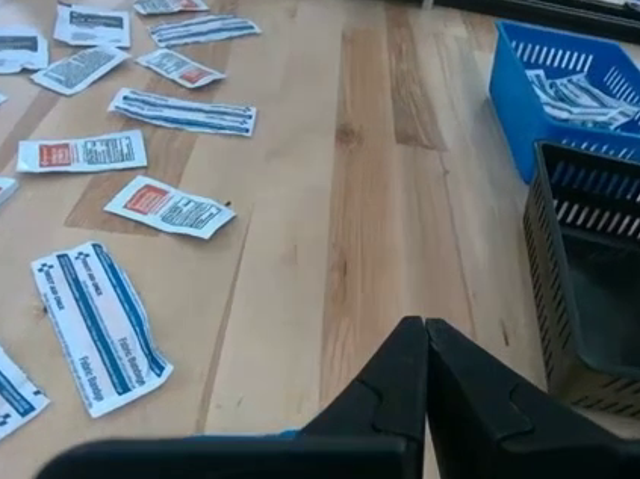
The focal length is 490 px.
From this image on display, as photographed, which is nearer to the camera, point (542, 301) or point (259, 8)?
point (542, 301)

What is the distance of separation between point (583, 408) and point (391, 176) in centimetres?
17.6

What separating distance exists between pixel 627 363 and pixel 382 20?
0.393 m

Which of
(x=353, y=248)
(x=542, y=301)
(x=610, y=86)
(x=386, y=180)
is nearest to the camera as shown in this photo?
(x=542, y=301)

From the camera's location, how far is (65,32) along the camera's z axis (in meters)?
0.388

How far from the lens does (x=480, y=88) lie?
41.9cm

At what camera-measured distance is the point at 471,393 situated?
0.068m

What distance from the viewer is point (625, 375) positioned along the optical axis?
17.3 cm

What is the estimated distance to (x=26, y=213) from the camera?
0.261m

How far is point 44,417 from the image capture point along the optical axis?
0.191m

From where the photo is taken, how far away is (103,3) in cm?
43.0

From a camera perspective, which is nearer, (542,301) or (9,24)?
(542,301)

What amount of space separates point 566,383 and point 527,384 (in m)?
0.149

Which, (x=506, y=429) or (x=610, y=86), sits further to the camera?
(x=610, y=86)

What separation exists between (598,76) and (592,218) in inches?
6.97

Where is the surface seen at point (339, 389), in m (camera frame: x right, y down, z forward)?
(0.009, 0.064, 0.209)

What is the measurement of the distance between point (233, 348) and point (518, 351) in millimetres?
135

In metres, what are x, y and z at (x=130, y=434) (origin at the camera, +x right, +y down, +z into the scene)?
(-0.069, 0.073, 0.190)

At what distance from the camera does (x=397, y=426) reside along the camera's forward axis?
2.36 inches

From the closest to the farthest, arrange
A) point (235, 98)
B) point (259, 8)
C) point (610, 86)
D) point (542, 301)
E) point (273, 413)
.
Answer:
1. point (273, 413)
2. point (542, 301)
3. point (235, 98)
4. point (610, 86)
5. point (259, 8)

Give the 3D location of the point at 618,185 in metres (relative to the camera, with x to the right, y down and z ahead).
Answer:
(0.177, -0.033, 0.274)

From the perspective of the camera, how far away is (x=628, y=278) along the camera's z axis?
274 millimetres

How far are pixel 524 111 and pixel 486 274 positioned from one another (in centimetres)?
12.7
